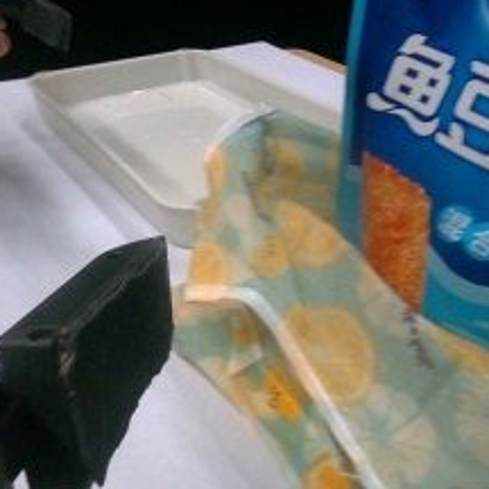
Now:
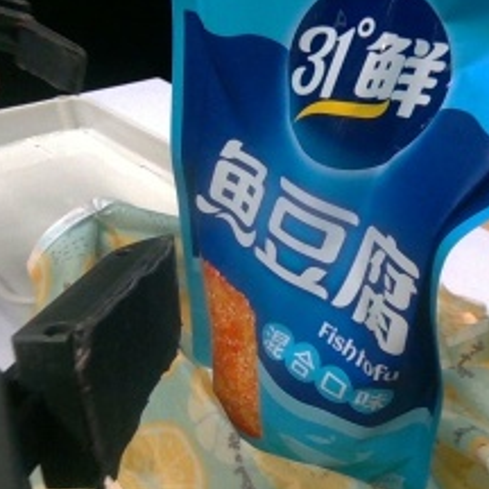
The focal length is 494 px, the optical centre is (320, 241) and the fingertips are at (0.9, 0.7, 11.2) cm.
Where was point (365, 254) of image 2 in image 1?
out of view
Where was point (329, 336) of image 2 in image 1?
out of view
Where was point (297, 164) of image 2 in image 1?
out of view
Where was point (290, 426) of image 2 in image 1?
[456, 315]
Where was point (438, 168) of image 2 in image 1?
out of view
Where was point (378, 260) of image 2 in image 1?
out of view
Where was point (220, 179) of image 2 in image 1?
[397, 76]
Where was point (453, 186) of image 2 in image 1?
out of view
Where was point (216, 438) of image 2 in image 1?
[388, 314]
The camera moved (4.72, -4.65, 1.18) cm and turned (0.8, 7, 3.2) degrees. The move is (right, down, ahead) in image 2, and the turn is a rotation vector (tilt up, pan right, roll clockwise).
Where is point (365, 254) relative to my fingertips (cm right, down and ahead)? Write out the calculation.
In image 1: out of view, so can't triangulate
Estimated depth ≈ 16.8 cm
Right of the camera = (x - centre x) × depth / focal length = (365 - 320) × 16.8 / 494 = 1.5 cm
Down from the camera = (y - centre y) × depth / focal length = (254 - 241) × 16.8 / 494 = 0.4 cm
Offset = (right, down, depth) - fingertips = (1.5, 0.4, 16.8) - (0.9, 0.7, 11.2) = (0.6, -0.3, 5.6) cm
Between the fingers? no
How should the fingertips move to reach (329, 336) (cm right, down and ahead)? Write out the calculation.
In image 1: out of view, so can't triangulate
Estimated depth ≈ 18.2 cm
Right of the camera = (x - centre x) × depth / focal length = (329 - 320) × 18.2 / 494 = 0.3 cm
Down from the camera = (y - centre y) × depth / focal length = (336 - 241) × 18.2 / 494 = 3.5 cm
Offset = (right, down, depth) - fingertips = (0.3, 3.5, 18.2) - (0.9, 0.7, 11.2) = (-0.6, 2.8, 7.0) cm
Between the fingers? no
